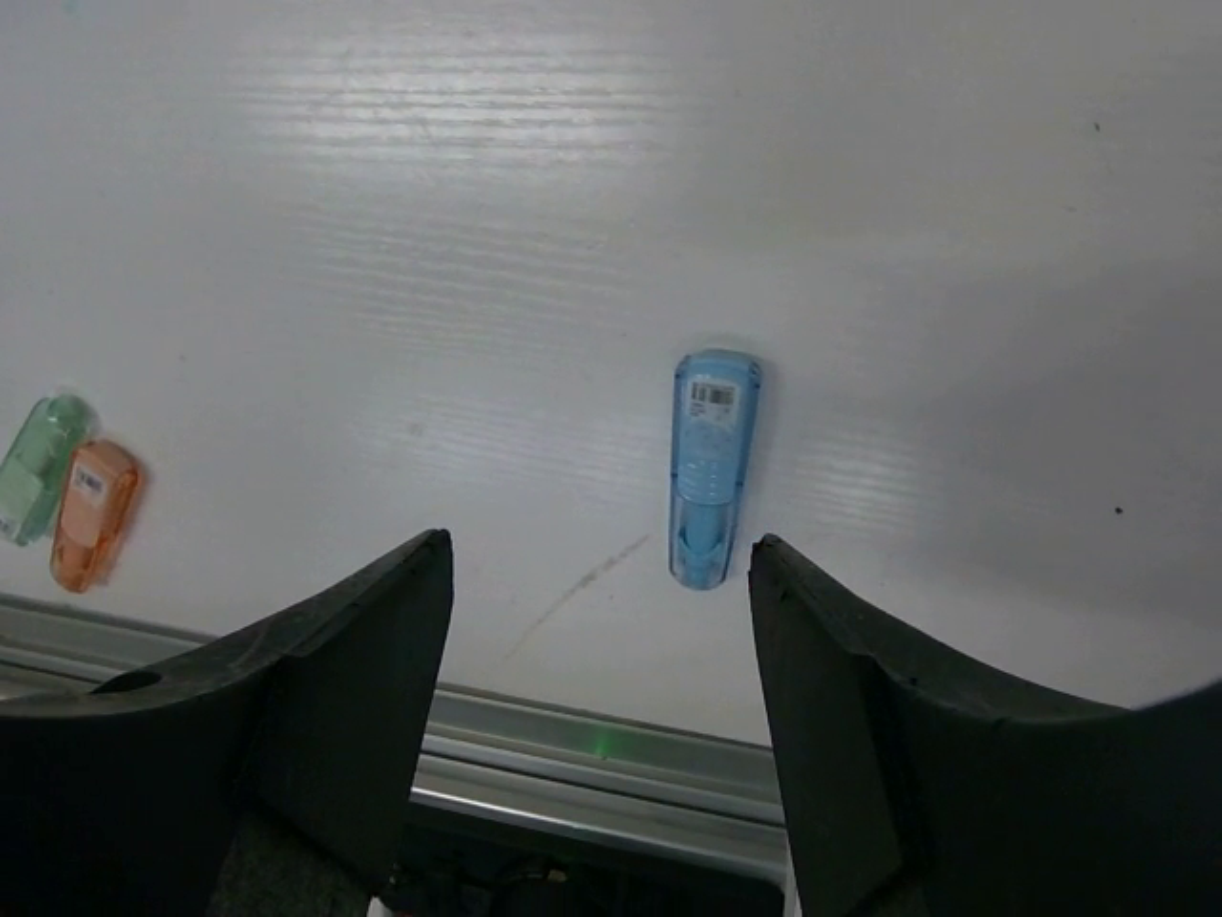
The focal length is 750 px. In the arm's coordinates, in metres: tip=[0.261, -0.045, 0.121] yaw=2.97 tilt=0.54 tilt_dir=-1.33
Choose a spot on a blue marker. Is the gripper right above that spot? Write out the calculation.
Blue marker: at (715, 381)
Where the gripper would land: (682, 405)
Gap right in the image ~ 0.010 m
Gap up in the image ~ 0.009 m
Image right, in the arm's axes = (cos(yaw), sin(yaw)) = (cos(2.97), sin(2.97)) = (-0.985, 0.171)
Image up, in the arm's axes = (-sin(yaw), cos(yaw)) = (-0.171, -0.985)
Move = gap right * image right + gap up * image up = 0.010 * (-0.985, 0.171) + 0.009 * (-0.171, -0.985) = (-0.011, -0.007) m
New position = tip + move = (0.261, -0.045) + (-0.011, -0.007) = (0.250, -0.052) m
Length of the move = sqrt((-0.011)**2 + (-0.007)**2) = 0.013 m
Lined up (within 0.02 m)? 0.013 < 0.02, so yes
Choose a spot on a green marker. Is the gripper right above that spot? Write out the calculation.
Green marker: at (58, 425)
Where the gripper would land: (682, 405)
Gap right in the image ~ -0.262 m
Gap up in the image ~ -0.030 m
Image right, in the arm's axes = (cos(yaw), sin(yaw)) = (cos(2.97), sin(2.97)) = (-0.985, 0.171)
Image up, in the arm's axes = (-sin(yaw), cos(yaw)) = (-0.171, -0.985)
Move = gap right * image right + gap up * image up = -0.262 * (-0.985, 0.171) + (-0.030) * (-0.171, -0.985) = (0.263, -0.015) m
New position = tip + move = (0.261, -0.045) + (0.263, -0.015) = (0.524, -0.060) m
Length of the move = sqrt(0.263**2 + (-0.015)**2) = 0.263 m
Lined up (within 0.02 m)? 0.263 >= 0.02, so no
